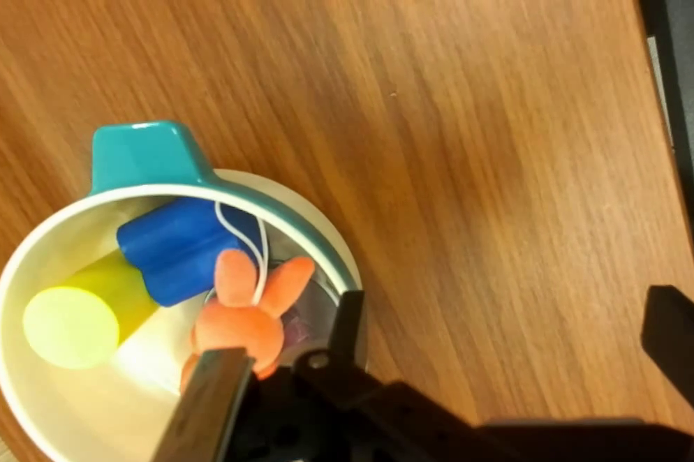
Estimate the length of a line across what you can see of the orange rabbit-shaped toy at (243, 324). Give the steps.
Actual size ≈ 3.2 cm
Edge pixels: (203, 309), (283, 339)
Size in the image = √((283 - 203)² + (339 - 309)²) = 85 px
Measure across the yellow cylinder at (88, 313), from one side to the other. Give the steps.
Actual size ≈ 2.9 cm
Edge pixels: (68, 278), (111, 355)
Size in the image = √((111 - 68)² + (355 - 278)²) = 88 px
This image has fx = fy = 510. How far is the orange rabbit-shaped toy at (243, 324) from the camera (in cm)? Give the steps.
Depth = focal length × actual size / size in the image = 510 × 3.2 / 85 = 19.2 cm
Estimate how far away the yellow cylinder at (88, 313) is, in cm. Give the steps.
Depth = focal length × actual size / size in the image = 510 × 2.9 / 88 = 16.8 cm
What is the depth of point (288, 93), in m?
0.212
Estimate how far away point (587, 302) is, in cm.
24.6
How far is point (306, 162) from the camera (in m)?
0.220
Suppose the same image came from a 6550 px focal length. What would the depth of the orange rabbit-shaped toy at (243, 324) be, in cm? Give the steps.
Depth = focal length × actual size / size in the image = 6550 × 3.2 / 85 = 246.6 cm
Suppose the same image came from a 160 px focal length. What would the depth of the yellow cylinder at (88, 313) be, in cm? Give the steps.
Depth = focal length × actual size / size in the image = 160 × 2.9 / 88 = 5.3 cm
